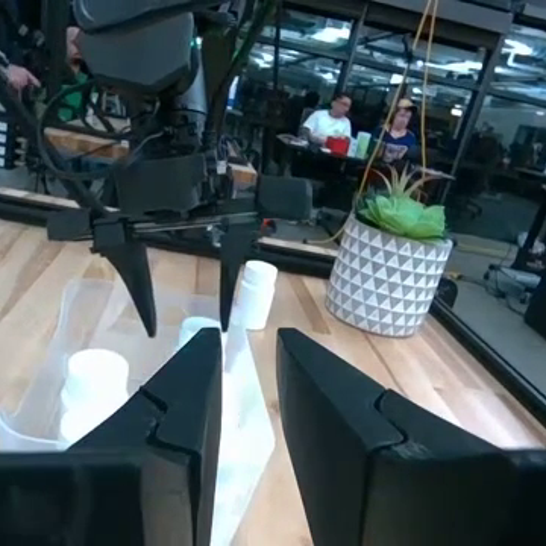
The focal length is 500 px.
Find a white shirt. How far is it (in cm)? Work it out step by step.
Position in the image: (325, 126)
Edge pixels: (304, 123), (349, 123)
Size in pixels = 349 - 304 = 45 px
True size ≈ 31.9 cm
Depth = focal length * true size / size in pixels = 500 * 31.9 / 45 = 354.4 cm
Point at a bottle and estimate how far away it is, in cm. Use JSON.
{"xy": [96, 381], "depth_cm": 24.0}
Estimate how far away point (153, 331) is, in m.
0.365
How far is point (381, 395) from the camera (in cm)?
7.4
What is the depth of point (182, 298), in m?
0.561
